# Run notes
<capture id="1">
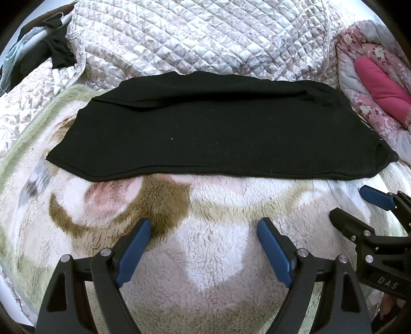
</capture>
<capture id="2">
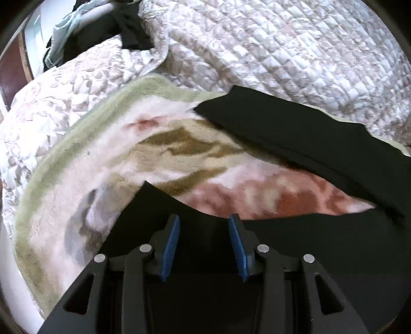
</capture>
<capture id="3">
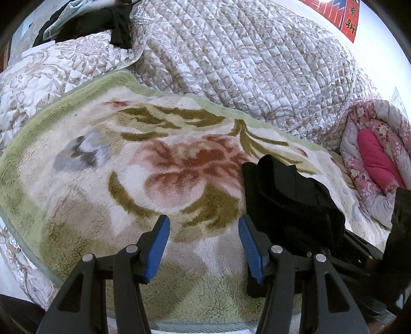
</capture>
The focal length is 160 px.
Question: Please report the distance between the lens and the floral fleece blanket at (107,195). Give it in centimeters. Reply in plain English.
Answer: The floral fleece blanket at (107,195) is at a depth of 15.2 centimeters.

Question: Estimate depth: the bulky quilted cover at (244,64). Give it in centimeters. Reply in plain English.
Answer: The bulky quilted cover at (244,64) lies at roughly 38.6 centimeters from the camera.

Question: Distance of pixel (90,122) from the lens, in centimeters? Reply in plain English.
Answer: The camera sees pixel (90,122) at a depth of 21.2 centimeters.

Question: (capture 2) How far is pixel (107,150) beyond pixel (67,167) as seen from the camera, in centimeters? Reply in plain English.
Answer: The depth of pixel (107,150) exceeds that of pixel (67,167) by 3.8 centimeters.

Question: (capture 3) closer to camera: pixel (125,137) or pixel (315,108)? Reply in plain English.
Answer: Of pixel (125,137) and pixel (315,108), the shallower in depth is pixel (125,137).

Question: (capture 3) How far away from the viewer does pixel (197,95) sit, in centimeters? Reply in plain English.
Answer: The picture puts pixel (197,95) at a depth of 42.8 centimeters.

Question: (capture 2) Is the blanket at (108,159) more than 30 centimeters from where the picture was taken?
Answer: no

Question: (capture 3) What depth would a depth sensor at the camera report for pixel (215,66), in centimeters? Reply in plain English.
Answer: The camera is separated from pixel (215,66) by 38.7 centimeters.

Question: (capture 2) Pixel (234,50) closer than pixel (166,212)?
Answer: no

